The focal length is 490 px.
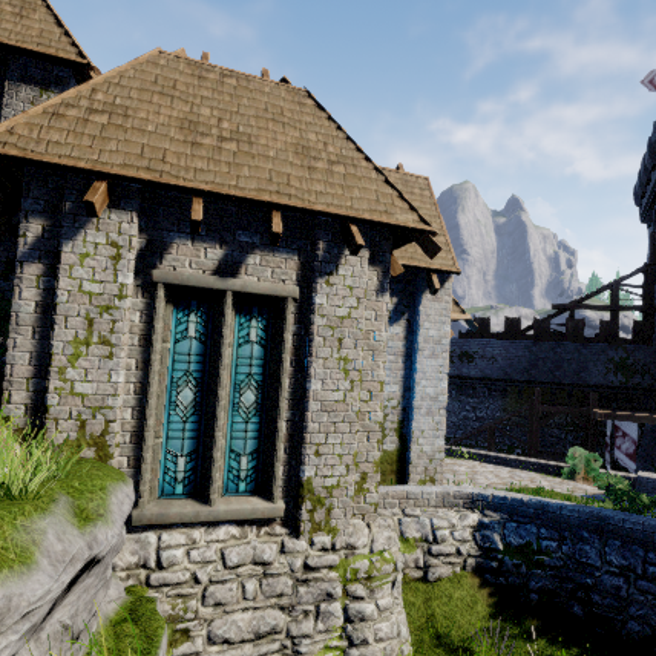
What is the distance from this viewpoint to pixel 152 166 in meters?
7.81

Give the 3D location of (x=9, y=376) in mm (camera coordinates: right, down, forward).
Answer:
(-4521, 704, 7439)

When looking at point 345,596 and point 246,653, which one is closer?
point 246,653

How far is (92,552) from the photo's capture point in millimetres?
4694

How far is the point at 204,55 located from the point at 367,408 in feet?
25.7

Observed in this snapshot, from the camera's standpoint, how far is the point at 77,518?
494 cm

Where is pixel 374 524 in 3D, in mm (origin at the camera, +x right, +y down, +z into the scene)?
(880, 3628, 8892)

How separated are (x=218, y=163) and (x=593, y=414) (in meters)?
24.2

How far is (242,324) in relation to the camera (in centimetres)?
857

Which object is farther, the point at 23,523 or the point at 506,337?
the point at 506,337

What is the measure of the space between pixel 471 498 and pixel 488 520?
0.59 meters

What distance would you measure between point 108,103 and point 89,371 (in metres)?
4.40

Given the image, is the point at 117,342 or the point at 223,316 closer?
the point at 117,342

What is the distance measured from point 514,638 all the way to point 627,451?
19.7 m

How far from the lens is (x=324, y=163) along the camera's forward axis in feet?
30.4

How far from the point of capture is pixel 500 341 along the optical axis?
1249 inches

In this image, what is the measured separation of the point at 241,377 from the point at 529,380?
26.7m

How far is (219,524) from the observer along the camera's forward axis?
8134 mm

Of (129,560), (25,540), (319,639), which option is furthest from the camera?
(319,639)

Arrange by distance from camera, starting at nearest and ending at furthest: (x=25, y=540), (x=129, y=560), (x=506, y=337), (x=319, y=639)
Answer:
(x=25, y=540)
(x=129, y=560)
(x=319, y=639)
(x=506, y=337)

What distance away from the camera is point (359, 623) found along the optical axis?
8.25m

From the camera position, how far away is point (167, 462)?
812 centimetres

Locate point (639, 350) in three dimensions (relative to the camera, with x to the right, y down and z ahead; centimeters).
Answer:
(1915, 137, 2850)
